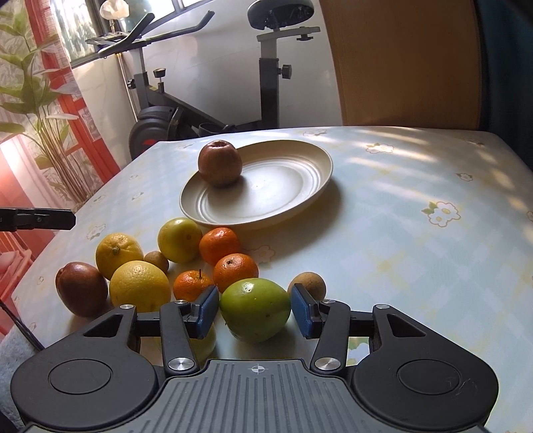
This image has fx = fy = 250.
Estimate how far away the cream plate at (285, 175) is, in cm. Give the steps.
Physical size: about 18.9 cm
Edges: (181, 209), (332, 162)
Apparent size = sqrt((332 - 181)^2 + (209 - 162)^2) = 158 px
Depth = focal length * physical size / apparent size = 250 * 18.9 / 158 = 29.9 cm
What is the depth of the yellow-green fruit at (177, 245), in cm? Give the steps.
Physical size: about 4.5 cm
Edges: (174, 262), (184, 217)
Apparent size = sqrt((184 - 174)^2 + (262 - 217)^2) = 46 px
Depth = focal length * physical size / apparent size = 250 * 4.5 / 46 = 24.5 cm
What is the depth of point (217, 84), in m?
1.056
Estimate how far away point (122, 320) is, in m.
0.075
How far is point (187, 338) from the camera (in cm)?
7.1
